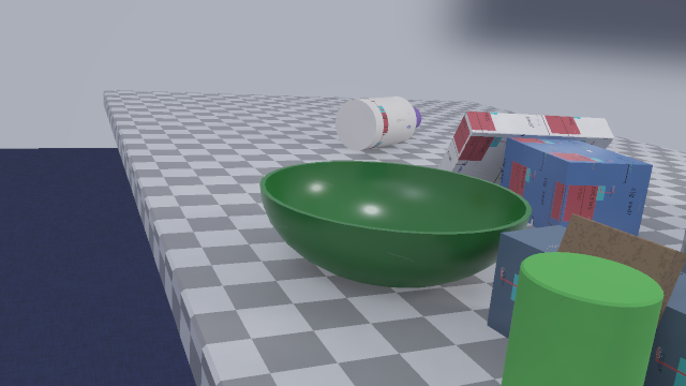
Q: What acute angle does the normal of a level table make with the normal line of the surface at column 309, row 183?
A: Approximately 66 degrees.
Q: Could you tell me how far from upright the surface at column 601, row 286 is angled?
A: Approximately 90 degrees.
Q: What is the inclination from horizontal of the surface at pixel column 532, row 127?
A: Approximately 38 degrees.
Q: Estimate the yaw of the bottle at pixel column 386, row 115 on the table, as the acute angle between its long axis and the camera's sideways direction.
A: Approximately 52 degrees.
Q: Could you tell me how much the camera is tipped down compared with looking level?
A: Approximately 15 degrees.
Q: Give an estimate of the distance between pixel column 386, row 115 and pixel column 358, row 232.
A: Approximately 0.46 m.
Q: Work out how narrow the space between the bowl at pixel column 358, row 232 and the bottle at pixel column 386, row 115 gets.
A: Approximately 0.27 m.
